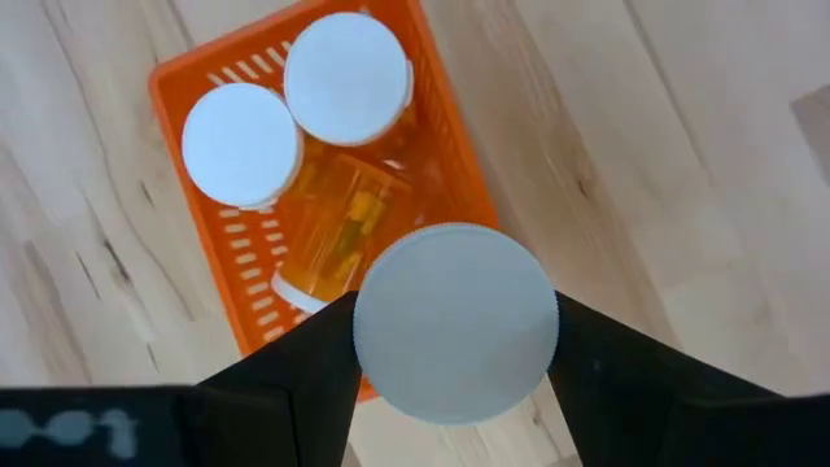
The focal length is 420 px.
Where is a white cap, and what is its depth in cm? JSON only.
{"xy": [240, 135], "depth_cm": 15.2}
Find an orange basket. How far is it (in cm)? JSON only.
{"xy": [243, 235], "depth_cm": 18.9}
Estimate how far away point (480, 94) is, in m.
0.206
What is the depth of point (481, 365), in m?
0.093
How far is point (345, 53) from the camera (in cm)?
14.5
